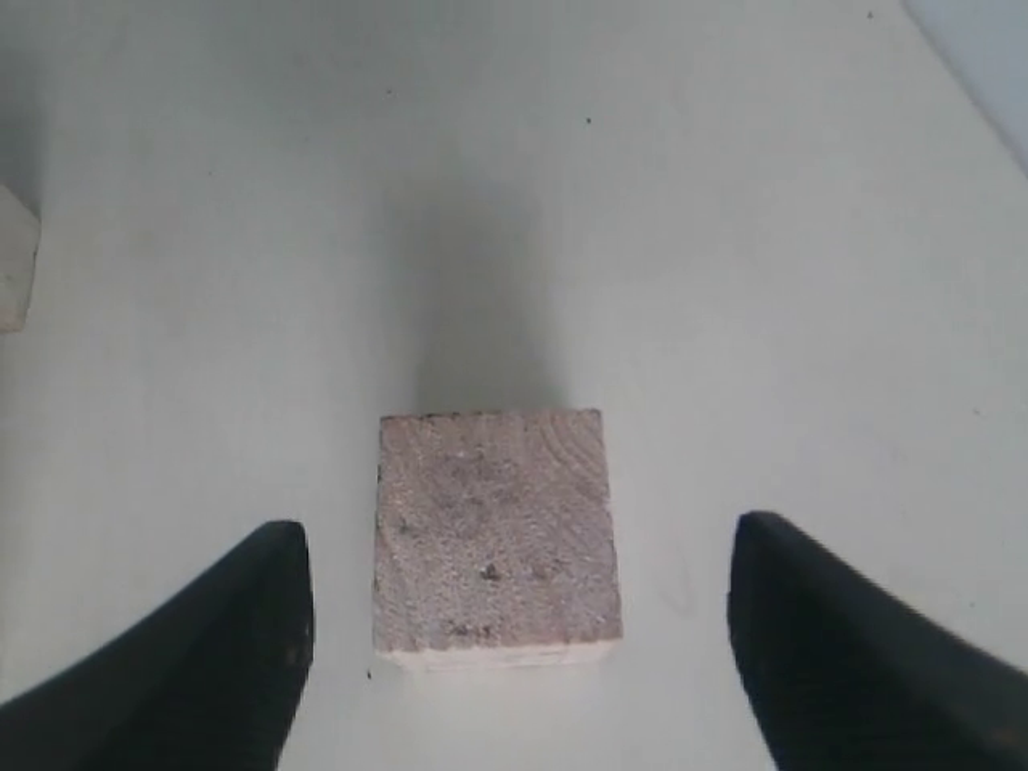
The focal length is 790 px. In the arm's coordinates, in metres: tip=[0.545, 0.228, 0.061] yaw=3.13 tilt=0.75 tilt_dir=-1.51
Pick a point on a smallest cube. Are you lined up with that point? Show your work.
Smallest cube: at (493, 530)
Where the gripper would land if lowered straight down: (527, 602)
Gap right in the image ≈ -0.007 m
Gap up in the image ≈ 0.015 m
Image right, in the arm's axes = (cos(yaw), sin(yaw)) = (cos(3.13), sin(3.13)) = (-1.000, 0.012)
Image up, in the arm's axes = (-sin(yaw), cos(yaw)) = (-0.012, -1.000)
Move = gap right × image right + gap up × image up = -0.007 × (-1.000, 0.012) + 0.015 × (-0.012, -1.000) = (0.007, -0.015) m
New position = tip + move = (0.545, 0.228) + (0.007, -0.015) = (0.552, 0.213) m
Length of the move = √(0.007² + (-0.015)²) = 0.017 m
Lined up (within 0.02 m)? 0.017 < 0.02, so yes
